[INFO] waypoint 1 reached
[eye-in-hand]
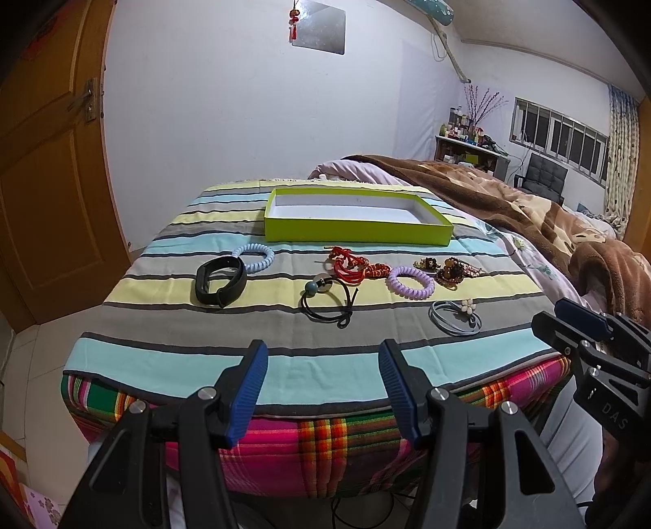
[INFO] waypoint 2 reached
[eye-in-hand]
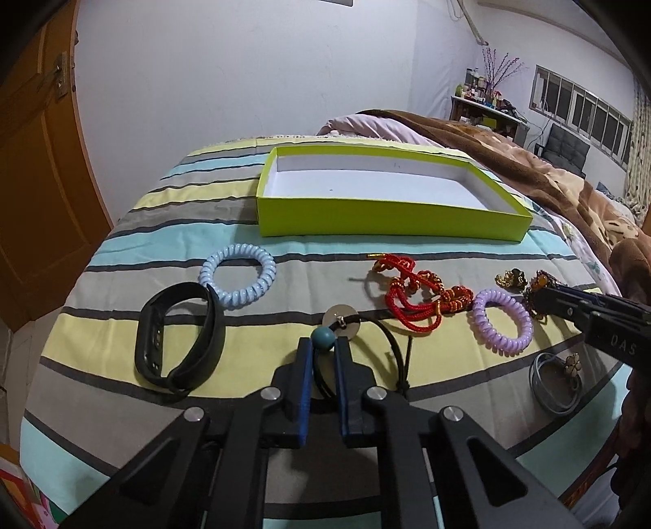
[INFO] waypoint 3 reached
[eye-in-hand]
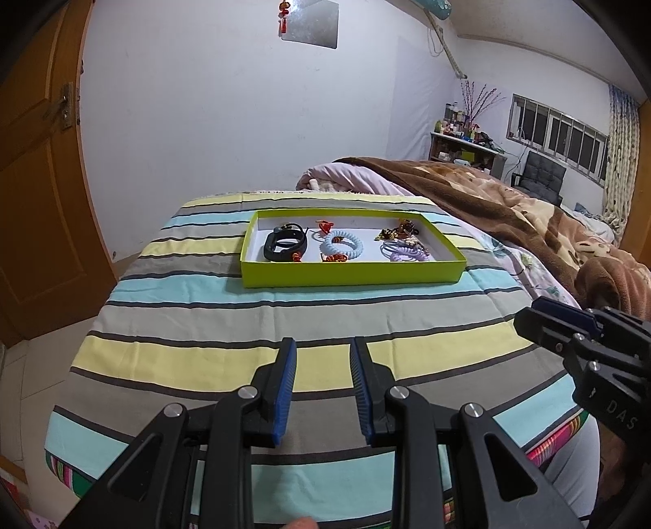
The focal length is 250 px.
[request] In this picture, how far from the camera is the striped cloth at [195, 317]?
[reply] The distance between the lens and the striped cloth at [195, 317] is 22.9cm.
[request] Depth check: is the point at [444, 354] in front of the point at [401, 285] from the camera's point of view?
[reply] Yep.
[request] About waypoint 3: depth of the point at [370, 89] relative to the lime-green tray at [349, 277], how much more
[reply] From the viewpoint, the point at [370, 89] is farther than the lime-green tray at [349, 277] by approximately 110.8cm.
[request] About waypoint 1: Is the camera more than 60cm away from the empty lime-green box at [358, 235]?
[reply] Nope.
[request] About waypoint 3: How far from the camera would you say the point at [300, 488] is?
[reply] The distance from the camera to the point at [300, 488] is 11.5cm.
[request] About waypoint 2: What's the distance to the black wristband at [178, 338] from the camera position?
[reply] Looking through the camera, the black wristband at [178, 338] is about 12.6cm away.
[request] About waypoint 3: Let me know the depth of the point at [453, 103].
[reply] As far as I can tell, the point at [453, 103] is 193.2cm from the camera.
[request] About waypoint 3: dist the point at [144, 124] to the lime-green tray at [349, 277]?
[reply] A straight line from the point at [144, 124] to the lime-green tray at [349, 277] would be 125.4cm long.
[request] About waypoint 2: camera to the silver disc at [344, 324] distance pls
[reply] The depth at the silver disc at [344, 324] is 13.6cm.
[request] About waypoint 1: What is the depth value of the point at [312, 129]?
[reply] Along the camera's viewing axis, the point at [312, 129] is 138.8cm out.
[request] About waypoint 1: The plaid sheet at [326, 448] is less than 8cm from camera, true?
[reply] Nope.
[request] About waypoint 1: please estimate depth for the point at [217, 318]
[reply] Relative to the camera, the point at [217, 318] sits at a depth of 20.9cm.
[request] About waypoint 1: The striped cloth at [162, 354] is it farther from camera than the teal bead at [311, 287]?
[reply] Nope.
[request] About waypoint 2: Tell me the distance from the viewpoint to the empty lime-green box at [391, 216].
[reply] Along the camera's viewing axis, the empty lime-green box at [391, 216] is 18.5cm out.
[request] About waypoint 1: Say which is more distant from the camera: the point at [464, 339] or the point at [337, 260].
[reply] Of the point at [464, 339] and the point at [337, 260], the camera is farther from the point at [337, 260].
